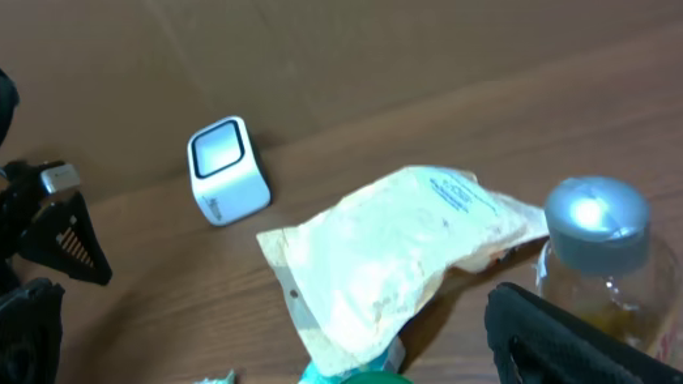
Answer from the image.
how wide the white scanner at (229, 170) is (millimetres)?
That'd be about 91 millimeters.
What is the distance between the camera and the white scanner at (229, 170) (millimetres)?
About 527 millimeters.
